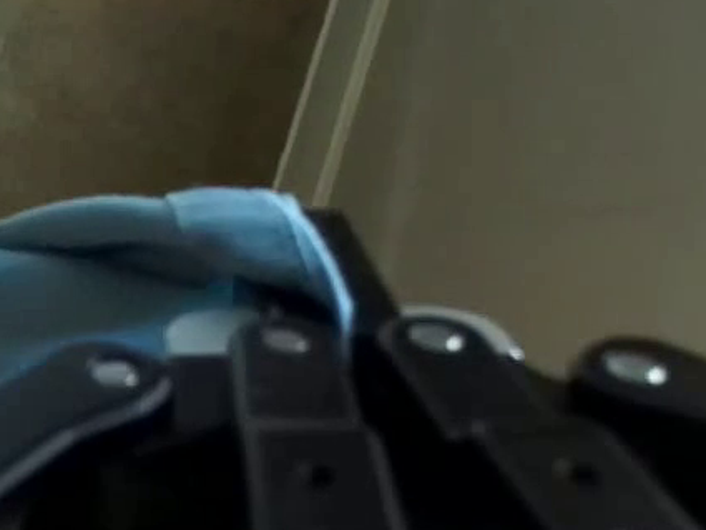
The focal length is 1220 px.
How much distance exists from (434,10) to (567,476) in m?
1.143

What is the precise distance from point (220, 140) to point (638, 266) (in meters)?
0.574

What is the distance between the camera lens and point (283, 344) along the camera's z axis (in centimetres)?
12.9

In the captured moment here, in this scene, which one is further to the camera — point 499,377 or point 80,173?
point 80,173

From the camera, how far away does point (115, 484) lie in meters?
0.119

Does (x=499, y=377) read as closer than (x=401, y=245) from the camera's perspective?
Yes

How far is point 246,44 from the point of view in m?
1.423

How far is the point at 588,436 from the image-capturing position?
112 millimetres

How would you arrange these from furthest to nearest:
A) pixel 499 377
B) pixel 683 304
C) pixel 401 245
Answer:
pixel 401 245 → pixel 683 304 → pixel 499 377

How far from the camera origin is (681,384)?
0.129 meters

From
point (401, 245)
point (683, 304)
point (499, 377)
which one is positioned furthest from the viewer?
point (401, 245)

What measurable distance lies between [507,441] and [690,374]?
0.028m

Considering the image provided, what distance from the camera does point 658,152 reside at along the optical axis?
3.234ft

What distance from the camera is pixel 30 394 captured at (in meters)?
0.115

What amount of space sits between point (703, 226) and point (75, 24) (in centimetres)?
69.3

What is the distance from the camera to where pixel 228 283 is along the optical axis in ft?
0.510

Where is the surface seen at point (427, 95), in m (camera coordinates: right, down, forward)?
(0.069, -0.164, 1.206)

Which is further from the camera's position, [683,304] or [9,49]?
[9,49]

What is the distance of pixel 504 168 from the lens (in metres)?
1.113

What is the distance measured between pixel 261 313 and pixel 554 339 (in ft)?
3.020

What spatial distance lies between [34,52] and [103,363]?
1230 millimetres

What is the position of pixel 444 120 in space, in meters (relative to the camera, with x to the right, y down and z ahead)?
(0.082, -0.137, 1.185)

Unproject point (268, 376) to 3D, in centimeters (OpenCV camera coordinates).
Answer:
(-0.9, 1.1, 12.4)
